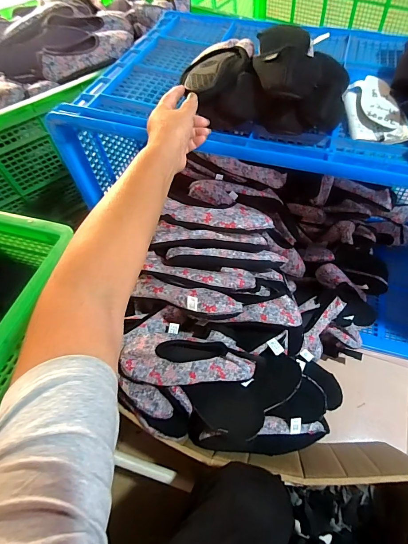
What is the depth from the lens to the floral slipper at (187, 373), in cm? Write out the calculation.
Edge pixels: (121, 353), (254, 372)
Real size across the line of sight ≈ 25.7 cm
Size in the image = √((254 − 121)² + (372 − 353)²) = 134 px
Focal length ≈ 320 px
Distance from the camera = focal length × real size / size in the image = 320 × 25.7 / 134 = 61.4 cm
